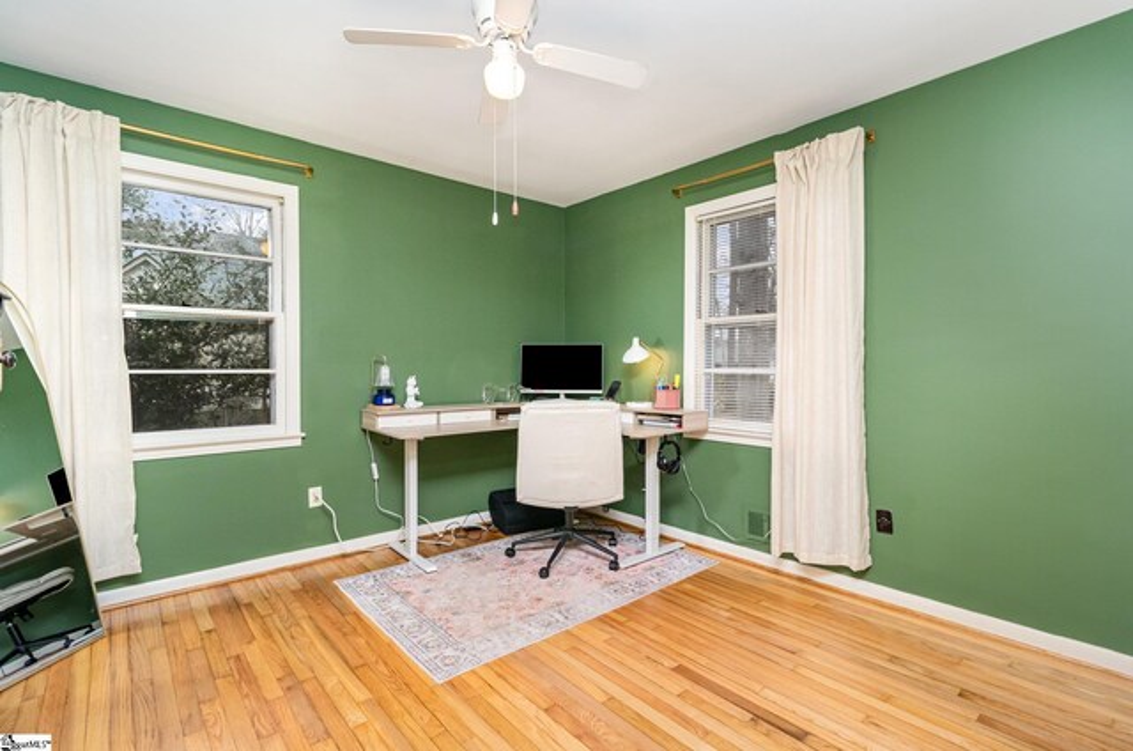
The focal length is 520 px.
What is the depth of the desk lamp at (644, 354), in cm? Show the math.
Edges: (626, 349), (665, 371)
Real size ≈ 31.1 cm
Apparent size = √((665 - 626)² + (371 - 349)²) = 45 px
Distance from the camera = focal length · real size / apparent size = 520 · 31.1 / 45 = 359.4 cm
